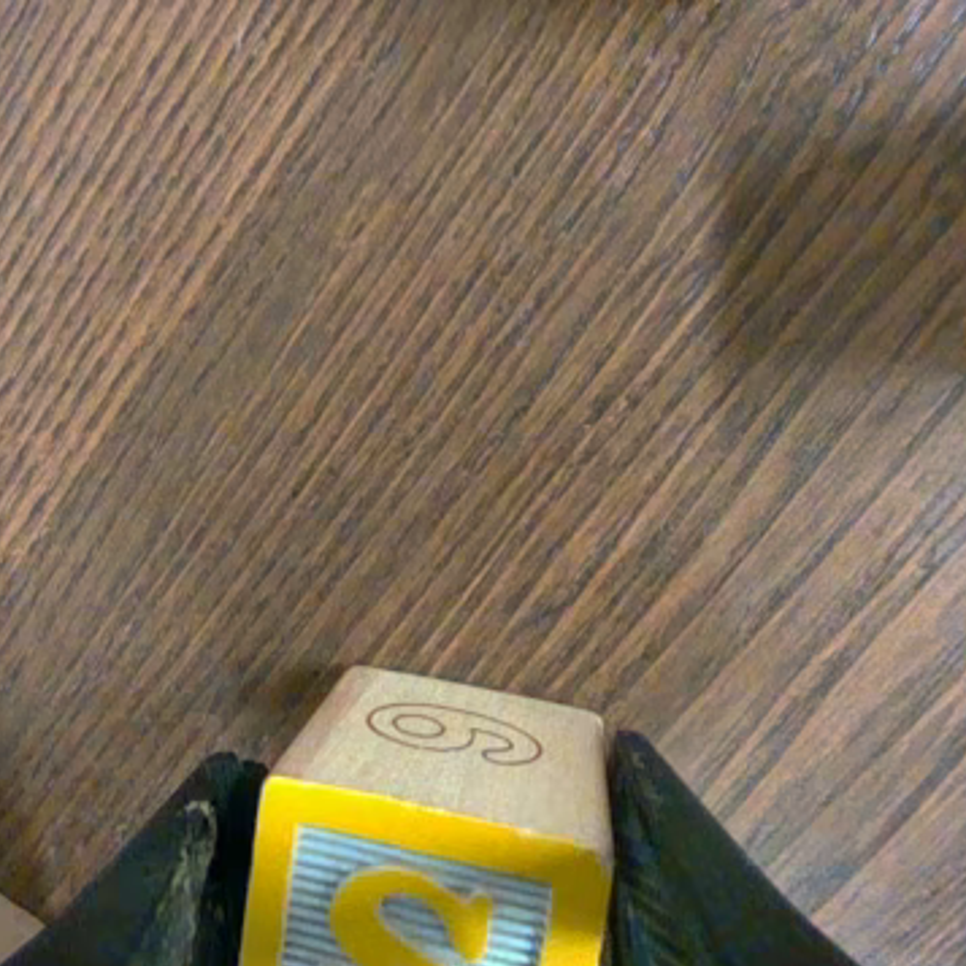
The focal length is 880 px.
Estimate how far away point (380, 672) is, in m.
0.11
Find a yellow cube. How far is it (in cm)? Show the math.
Location: (434, 823)
Endpoints: (258, 821), (607, 821)
Apparent size = 607 - 258 = 349 px
Actual size ≈ 3.1 cm
Distance from the camera = focal length × actual size / apparent size = 880 × 3.1 / 349 = 7.8 cm
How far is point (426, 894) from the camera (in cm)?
7.7
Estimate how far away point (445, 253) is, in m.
0.10
